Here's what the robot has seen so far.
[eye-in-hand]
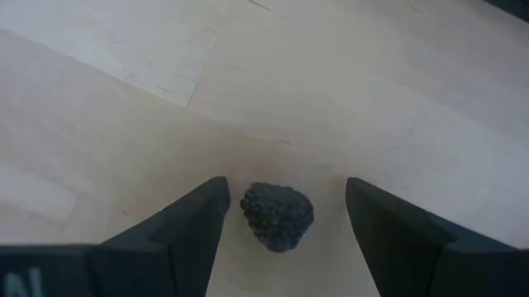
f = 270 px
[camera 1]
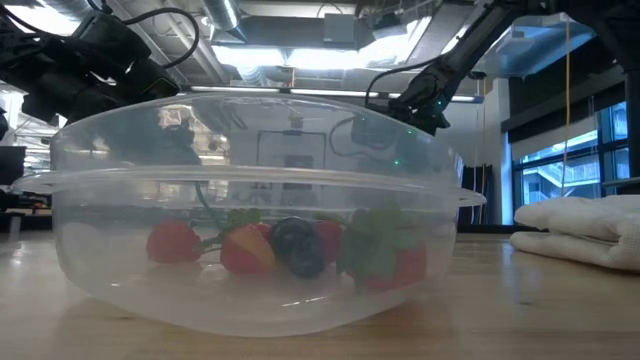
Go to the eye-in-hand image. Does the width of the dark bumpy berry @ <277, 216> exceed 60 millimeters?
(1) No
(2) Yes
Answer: 1
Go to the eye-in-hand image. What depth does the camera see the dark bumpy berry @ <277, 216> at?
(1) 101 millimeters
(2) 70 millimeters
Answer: 1
